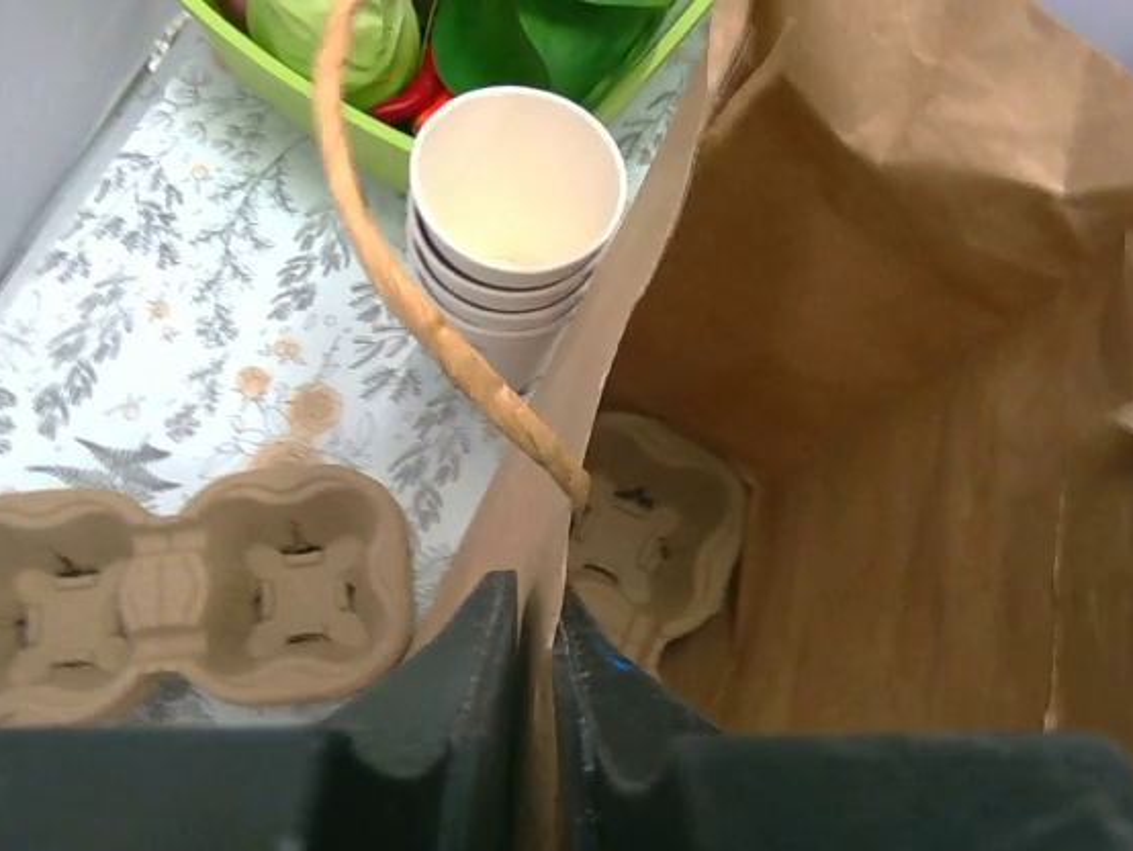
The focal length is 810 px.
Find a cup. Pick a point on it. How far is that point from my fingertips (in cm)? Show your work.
Where the fingertips would meet: pixel (528, 595), depth ~ 14.9 cm
Cup: pixel (518, 189), depth ~ 32.0 cm
Forward = object depth - fingertip depth = 32.0 - 14.9 = 17.1 cm
Right of the fingertips ~ -0.6 cm
Down from the fingertips ~ -14.1 cm
Straight-line distance = sqrt(forward**2 + right**2 + down**2) = sqrt(17.1**2 + (-0.6)**2 + (-14.1)**2) = 22.2 cm
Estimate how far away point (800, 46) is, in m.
0.203
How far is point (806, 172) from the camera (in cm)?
23.2
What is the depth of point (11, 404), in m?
0.430
